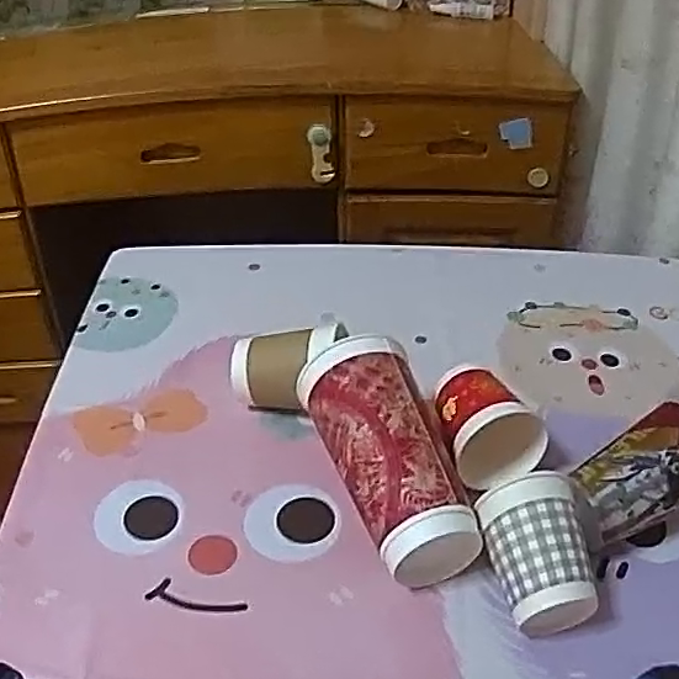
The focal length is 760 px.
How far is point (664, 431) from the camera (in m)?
0.512
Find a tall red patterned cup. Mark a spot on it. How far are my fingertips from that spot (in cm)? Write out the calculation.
Where the fingertips would meet: at (331, 644), depth ≈ 13.1 cm
Tall red patterned cup: at (387, 455), depth ≈ 50.8 cm
Ahead = object depth - fingertip depth = 50.8 - 13.1 = 37.7 cm
Right of the fingertips ≈ 3.7 cm
Down from the fingertips ≈ -2.9 cm
Total distance = √(ahead² + right² + down²) = √(37.7² + 3.7² + (-2.9)²) = 38.0 cm
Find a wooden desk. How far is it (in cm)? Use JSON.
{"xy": [206, 134], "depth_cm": 107.4}
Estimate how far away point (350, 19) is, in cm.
127.8
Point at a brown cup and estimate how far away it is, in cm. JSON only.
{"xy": [276, 369], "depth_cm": 60.3}
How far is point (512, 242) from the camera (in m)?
1.208
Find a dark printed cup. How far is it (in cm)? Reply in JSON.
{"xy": [650, 473], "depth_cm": 49.9}
